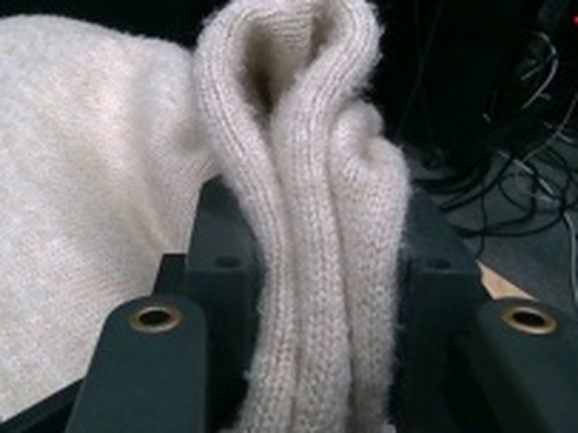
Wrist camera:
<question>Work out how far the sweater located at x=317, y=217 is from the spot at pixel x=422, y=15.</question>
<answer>1319 mm</answer>
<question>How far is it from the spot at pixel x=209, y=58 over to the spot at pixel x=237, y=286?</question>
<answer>36 mm</answer>
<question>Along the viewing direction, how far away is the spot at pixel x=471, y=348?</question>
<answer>73 mm</answer>
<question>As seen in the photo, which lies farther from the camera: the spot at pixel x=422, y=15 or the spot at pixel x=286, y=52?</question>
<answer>the spot at pixel x=422, y=15</answer>
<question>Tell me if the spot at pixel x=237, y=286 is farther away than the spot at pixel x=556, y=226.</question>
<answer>no</answer>
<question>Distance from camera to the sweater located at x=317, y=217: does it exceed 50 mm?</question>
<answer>yes</answer>
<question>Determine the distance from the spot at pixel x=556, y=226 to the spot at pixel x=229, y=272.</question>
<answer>1623 mm</answer>
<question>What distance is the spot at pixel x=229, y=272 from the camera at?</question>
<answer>77 mm</answer>
